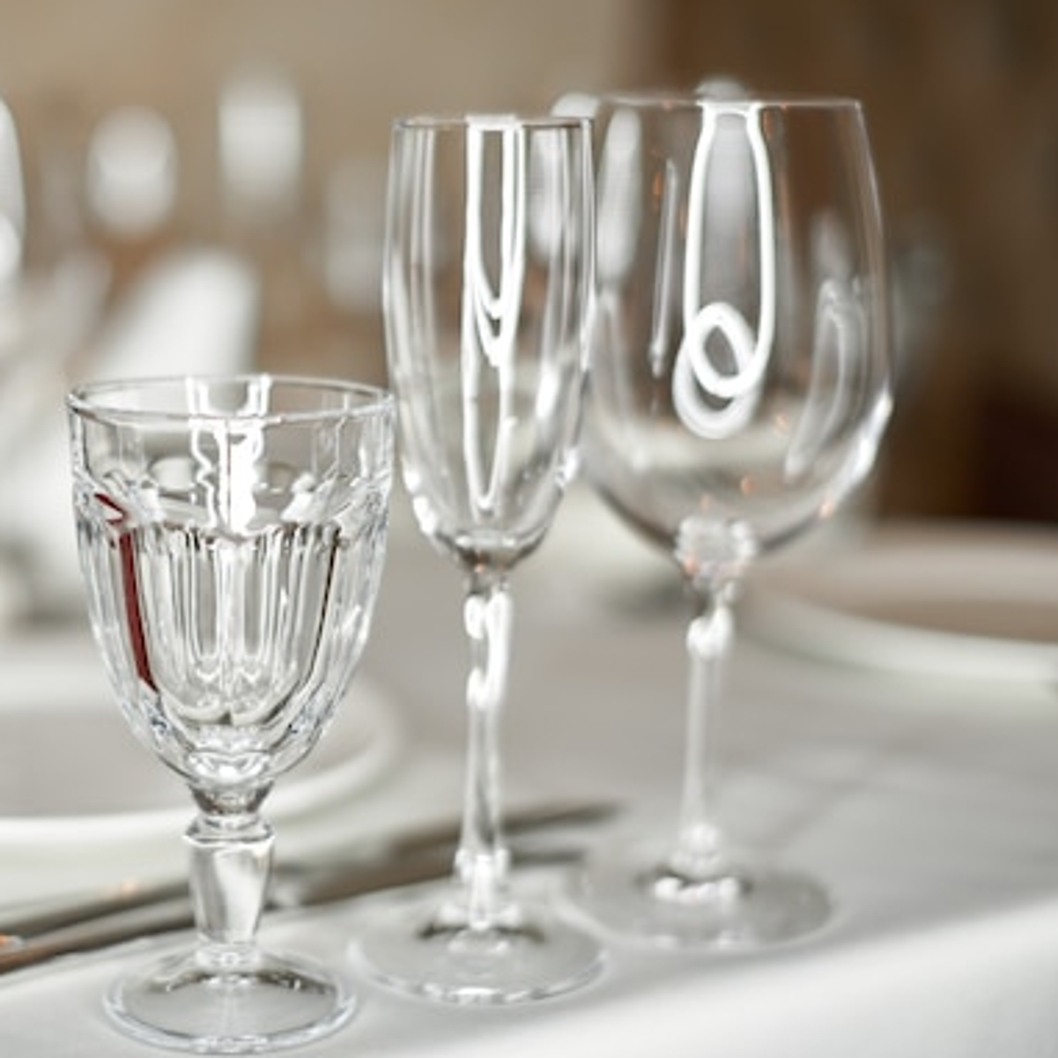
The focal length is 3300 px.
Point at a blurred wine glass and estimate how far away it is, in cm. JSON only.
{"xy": [726, 420], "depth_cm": 89.4}
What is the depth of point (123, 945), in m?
0.847
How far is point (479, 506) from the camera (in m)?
0.852
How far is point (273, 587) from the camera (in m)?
0.794
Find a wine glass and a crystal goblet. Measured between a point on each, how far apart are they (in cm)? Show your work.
Wine glass: at (490, 476), depth ≈ 84.8 cm
Crystal goblet: at (231, 648), depth ≈ 79.6 cm
Difference across the image ≈ 7.9 cm
Depth difference = 84.8 - 79.6 = 5.2 cm
Straight-line distance = sqrt(difference across the image^2 + depth difference^2) = sqrt(7.9^2 + 5.2^2) = 9.5 cm
